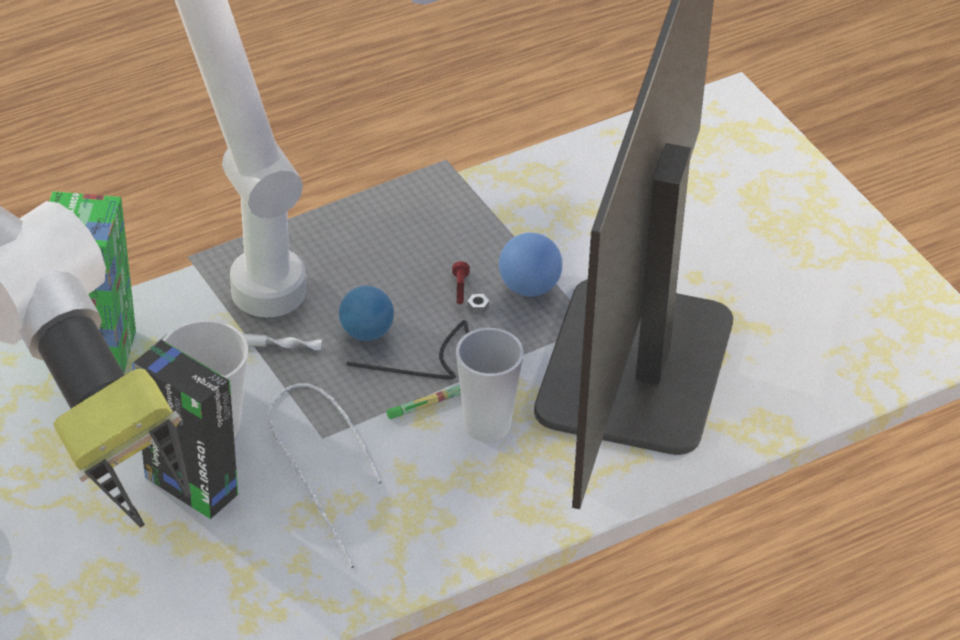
the ball at (x=530, y=264) depth estimate:
2.6 meters.
range the cup at (x=488, y=381) to the surface at (x=87, y=264):
0.5 meters.
the surface at (x=35, y=438) z-depth:
2.5 meters.
the surface at (x=158, y=585) depth from viewpoint:
2.3 meters.
measured distance the ball at (x=530, y=264) to the surface at (x=35, y=438):
0.5 meters.
the surface at (x=444, y=618) or the surface at (x=283, y=195) in front:
The surface at (x=283, y=195).
the cup at (x=488, y=381) depth estimate:
2.4 meters.
